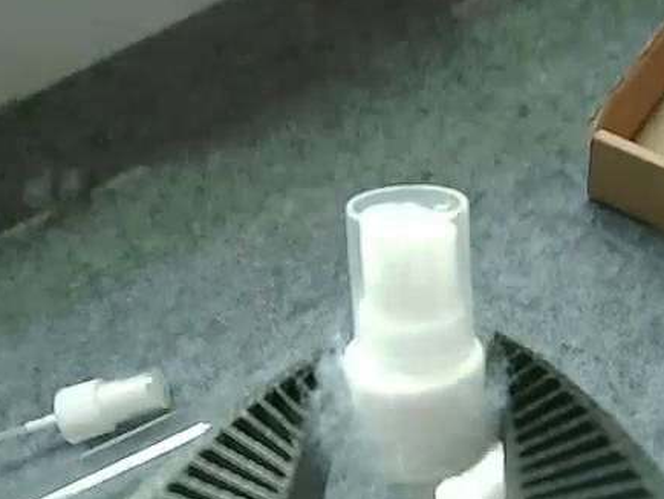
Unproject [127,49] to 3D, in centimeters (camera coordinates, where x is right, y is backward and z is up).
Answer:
(-12.2, -42.8, 12.0)

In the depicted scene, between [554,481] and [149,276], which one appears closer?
[554,481]

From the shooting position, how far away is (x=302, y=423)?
0.366 ft

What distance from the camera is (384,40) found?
380mm

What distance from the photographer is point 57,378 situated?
31.9cm

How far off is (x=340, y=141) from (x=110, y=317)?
0.139m

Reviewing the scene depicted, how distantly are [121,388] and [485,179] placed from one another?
18.3 centimetres

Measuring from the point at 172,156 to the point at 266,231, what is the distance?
7.8cm

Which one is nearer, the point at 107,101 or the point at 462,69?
the point at 462,69

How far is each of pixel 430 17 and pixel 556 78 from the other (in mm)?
83

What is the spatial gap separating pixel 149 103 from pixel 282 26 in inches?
3.44

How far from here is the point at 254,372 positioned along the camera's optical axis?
0.972 feet

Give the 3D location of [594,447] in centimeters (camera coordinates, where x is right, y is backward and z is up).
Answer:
(3.7, -9.5, -2.8)

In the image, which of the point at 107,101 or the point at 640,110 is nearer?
the point at 640,110

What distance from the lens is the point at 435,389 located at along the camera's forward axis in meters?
0.106

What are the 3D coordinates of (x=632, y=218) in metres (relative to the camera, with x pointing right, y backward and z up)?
(0.129, -0.290, 0.014)

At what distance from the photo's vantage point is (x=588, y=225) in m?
0.293

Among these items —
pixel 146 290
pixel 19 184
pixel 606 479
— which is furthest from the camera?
pixel 19 184

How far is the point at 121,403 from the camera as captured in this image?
284 millimetres

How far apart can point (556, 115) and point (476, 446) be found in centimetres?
25.4

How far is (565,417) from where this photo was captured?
0.102 m

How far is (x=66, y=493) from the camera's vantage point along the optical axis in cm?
28.8

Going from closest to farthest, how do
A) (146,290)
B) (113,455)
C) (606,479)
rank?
(606,479)
(113,455)
(146,290)
